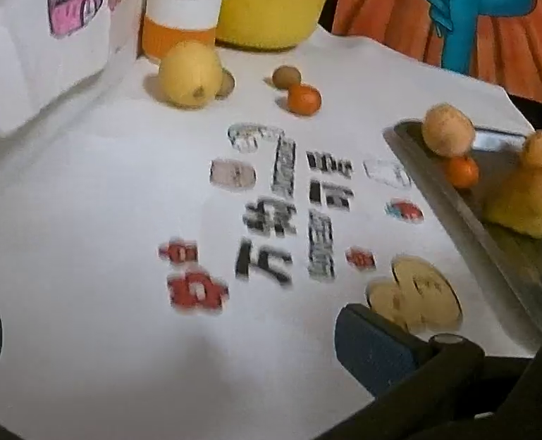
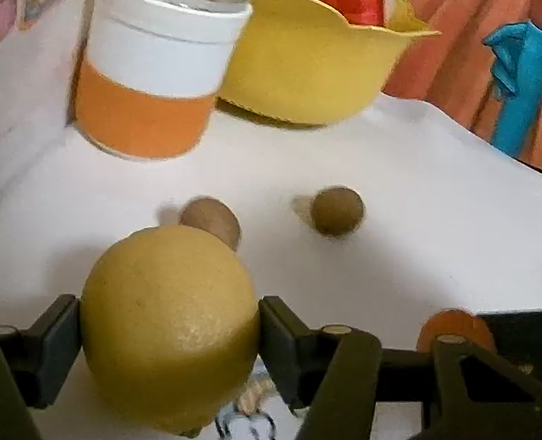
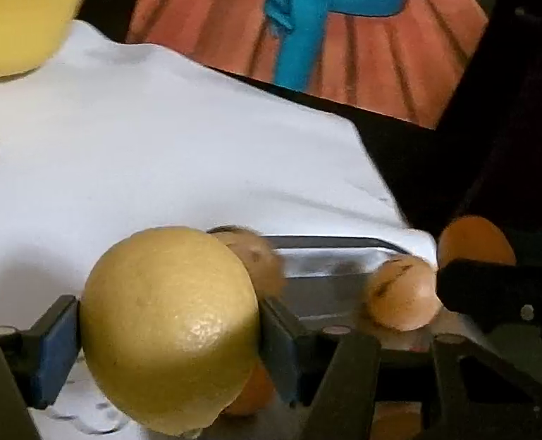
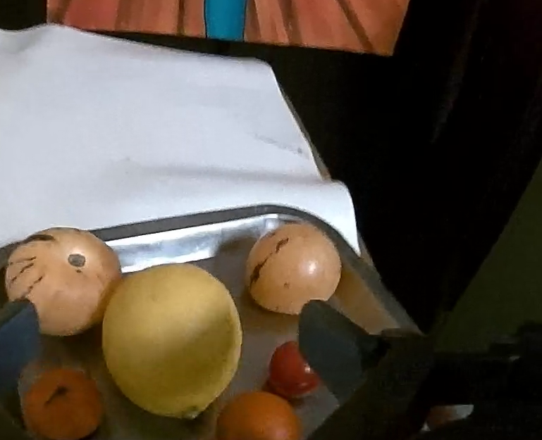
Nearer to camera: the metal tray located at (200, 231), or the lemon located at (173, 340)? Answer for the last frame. the lemon
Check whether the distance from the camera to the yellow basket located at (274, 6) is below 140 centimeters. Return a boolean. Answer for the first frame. true
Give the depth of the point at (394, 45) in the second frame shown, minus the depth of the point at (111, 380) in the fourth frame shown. 11.8 centimeters
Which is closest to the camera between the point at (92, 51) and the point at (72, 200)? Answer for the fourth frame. the point at (72, 200)
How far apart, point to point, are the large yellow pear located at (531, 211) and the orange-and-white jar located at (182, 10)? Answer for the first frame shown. 37.1 centimeters
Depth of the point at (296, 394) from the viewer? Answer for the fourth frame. 22.1 centimeters
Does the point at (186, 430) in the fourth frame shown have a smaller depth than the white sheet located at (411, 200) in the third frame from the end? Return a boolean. true
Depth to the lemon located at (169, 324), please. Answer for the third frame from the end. 12.8 centimeters
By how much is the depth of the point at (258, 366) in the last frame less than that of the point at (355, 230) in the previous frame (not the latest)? 14.0 centimeters
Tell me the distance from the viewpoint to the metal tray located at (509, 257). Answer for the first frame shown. 34.8 centimeters
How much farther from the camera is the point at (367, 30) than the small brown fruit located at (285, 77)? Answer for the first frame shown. 46.7 centimeters
